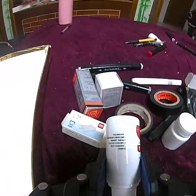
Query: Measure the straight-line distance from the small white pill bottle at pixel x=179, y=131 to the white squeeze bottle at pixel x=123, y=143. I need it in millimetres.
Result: approx 87 millimetres
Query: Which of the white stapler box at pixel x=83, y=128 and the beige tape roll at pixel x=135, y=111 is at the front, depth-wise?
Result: Closer: the white stapler box
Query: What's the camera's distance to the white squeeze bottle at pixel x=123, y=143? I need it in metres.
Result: 0.097 metres.
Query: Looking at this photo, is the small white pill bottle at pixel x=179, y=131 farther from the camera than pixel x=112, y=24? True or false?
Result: False.
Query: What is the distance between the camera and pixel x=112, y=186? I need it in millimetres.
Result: I'd estimate 87 millimetres.
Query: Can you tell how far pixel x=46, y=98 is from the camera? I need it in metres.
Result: Roughly 0.228 metres from the viewpoint.
